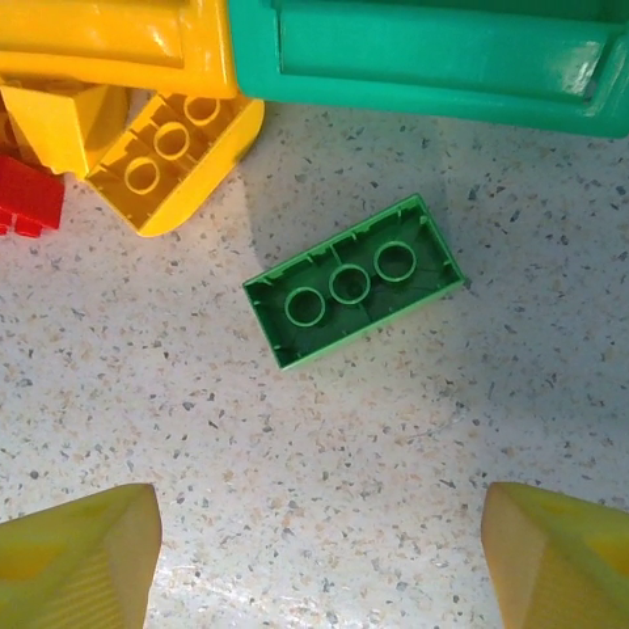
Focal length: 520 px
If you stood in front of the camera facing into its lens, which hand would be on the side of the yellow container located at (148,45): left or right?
right
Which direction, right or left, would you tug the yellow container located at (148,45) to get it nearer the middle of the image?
right
